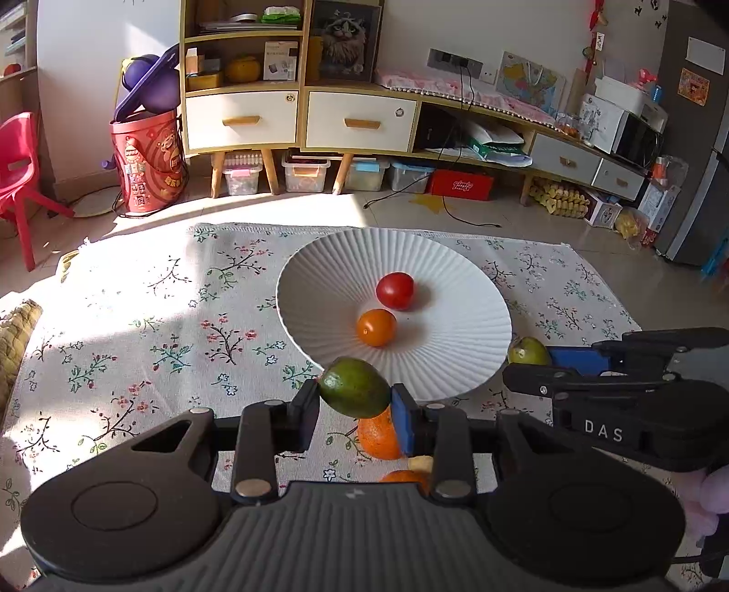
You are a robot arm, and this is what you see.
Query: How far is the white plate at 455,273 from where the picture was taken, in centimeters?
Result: Looks like 34.5 centimeters.
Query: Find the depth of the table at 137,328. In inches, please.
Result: 10.8 inches.
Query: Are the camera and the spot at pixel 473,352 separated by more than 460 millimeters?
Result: no
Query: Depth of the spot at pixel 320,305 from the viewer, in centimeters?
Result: Its depth is about 30.0 centimeters.
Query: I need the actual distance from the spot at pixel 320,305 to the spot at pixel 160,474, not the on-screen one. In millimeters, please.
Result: Around 246 millimeters, point to point.
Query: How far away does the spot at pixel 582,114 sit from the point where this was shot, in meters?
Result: Maybe 1.243 meters.
